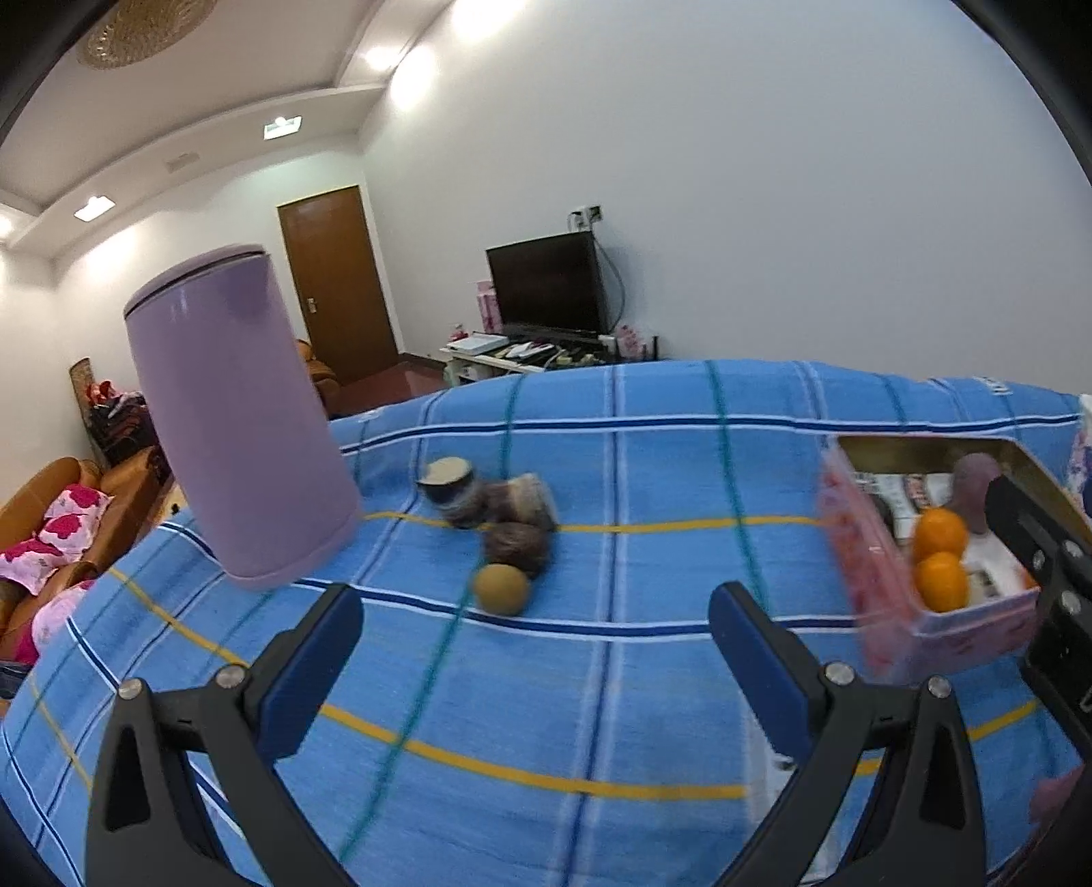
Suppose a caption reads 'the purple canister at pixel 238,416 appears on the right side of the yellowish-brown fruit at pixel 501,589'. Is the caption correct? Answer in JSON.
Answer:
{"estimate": "no"}
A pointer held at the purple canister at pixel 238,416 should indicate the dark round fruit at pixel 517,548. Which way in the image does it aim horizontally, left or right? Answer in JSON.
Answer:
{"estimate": "right"}
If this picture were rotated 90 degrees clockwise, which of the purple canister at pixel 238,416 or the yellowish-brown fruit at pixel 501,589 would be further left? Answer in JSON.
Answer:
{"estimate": "the yellowish-brown fruit"}
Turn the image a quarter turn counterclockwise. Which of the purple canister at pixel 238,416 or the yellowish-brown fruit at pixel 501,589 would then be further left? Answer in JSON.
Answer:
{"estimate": "the purple canister"}
